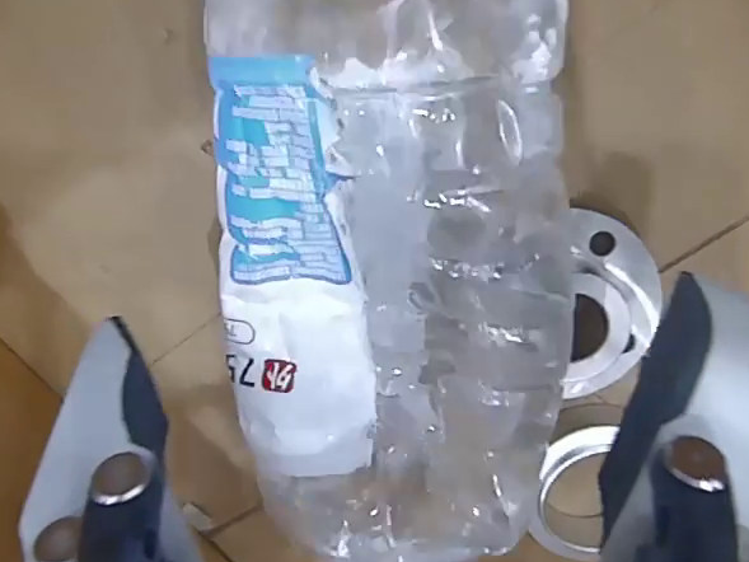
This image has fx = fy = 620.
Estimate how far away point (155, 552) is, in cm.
7.7
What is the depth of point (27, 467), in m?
0.167
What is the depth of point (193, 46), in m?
0.155
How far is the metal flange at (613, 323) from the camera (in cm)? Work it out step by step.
True size ≈ 4.8 cm
Endpoints: (612, 384), (617, 219)
Apparent size = √((617 − 612)² + (384 − 219)²) = 165 px
Depth = focal length × true size ÷ apparent size = 620 × 4.8 ÷ 165 = 18.0 cm
